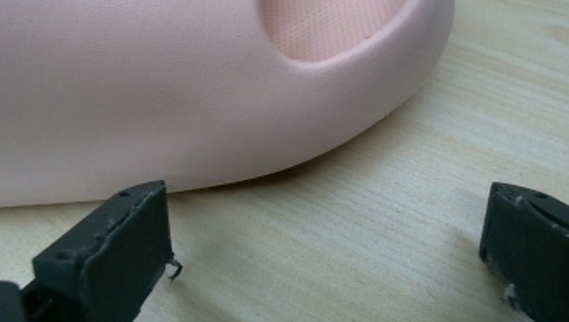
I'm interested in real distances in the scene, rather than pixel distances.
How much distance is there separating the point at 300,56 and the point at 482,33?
8.5 centimetres

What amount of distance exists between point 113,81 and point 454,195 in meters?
0.106

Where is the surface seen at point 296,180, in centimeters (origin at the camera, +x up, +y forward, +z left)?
(-0.7, 12.3, -0.4)

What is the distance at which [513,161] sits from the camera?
0.119 m

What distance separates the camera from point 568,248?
6.2 centimetres

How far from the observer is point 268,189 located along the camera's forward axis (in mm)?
122

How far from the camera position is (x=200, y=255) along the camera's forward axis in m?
0.113

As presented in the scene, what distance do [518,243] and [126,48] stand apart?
10.0 centimetres

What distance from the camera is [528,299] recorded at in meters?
0.072

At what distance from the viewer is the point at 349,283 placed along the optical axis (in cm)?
10.4

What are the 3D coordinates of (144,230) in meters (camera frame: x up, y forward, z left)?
(-0.015, 0.077, 0.030)

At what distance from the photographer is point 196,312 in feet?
0.341

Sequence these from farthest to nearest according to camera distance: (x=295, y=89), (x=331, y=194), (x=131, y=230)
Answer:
(x=331, y=194), (x=295, y=89), (x=131, y=230)

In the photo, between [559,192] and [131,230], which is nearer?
[131,230]

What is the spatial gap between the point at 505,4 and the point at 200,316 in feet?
0.574

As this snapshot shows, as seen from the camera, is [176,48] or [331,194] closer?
[176,48]

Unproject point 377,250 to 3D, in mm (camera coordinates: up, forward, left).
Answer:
(-27, 108, -29)

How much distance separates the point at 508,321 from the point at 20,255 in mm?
151

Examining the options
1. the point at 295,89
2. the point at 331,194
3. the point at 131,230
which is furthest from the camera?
the point at 331,194

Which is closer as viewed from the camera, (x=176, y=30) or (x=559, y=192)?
(x=176, y=30)

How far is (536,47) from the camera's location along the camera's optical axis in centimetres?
14.4

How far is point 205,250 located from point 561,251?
0.091 m

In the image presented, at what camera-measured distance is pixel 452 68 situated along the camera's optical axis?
142mm
